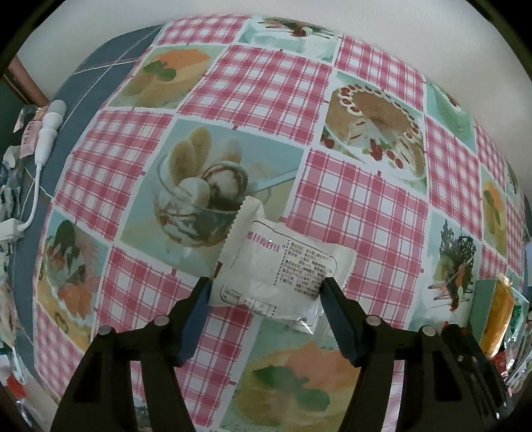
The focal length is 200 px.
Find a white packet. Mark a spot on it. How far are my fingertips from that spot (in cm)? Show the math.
Where the fingertips would meet: pixel (264, 281), depth ~ 13.1 cm
White packet: pixel (274, 270), depth ~ 11.3 cm
Forward = object depth - fingertip depth = 11.3 - 13.1 = -1.8 cm
Right of the fingertips ~ 0.5 cm
Down from the fingertips ~ -1.1 cm
Total distance = sqrt(forward**2 + right**2 + down**2) = sqrt((-1.8)**2 + 0.5**2 + (-1.1)**2) = 2.2 cm
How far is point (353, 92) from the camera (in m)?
0.162
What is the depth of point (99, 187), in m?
0.139
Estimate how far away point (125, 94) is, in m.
0.161
